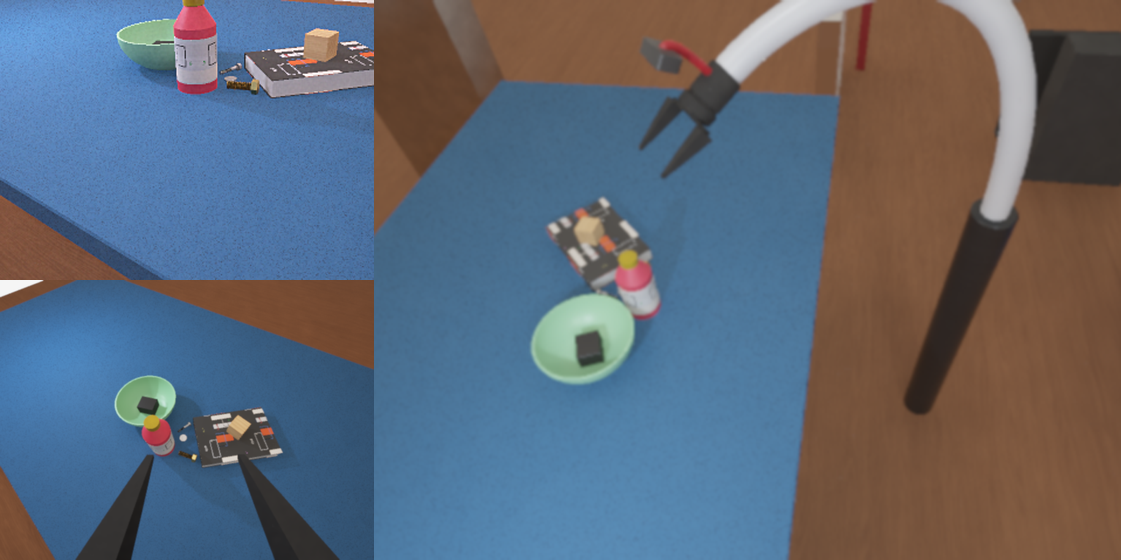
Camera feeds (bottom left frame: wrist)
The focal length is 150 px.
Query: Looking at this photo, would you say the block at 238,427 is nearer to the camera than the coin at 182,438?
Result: yes
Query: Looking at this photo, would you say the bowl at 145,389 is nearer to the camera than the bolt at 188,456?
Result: no
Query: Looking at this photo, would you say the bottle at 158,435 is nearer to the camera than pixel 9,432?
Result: yes
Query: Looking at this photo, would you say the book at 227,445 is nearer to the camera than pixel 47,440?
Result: yes
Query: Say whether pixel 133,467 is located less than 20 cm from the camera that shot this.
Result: no
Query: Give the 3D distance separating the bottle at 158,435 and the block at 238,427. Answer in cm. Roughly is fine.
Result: ~18 cm
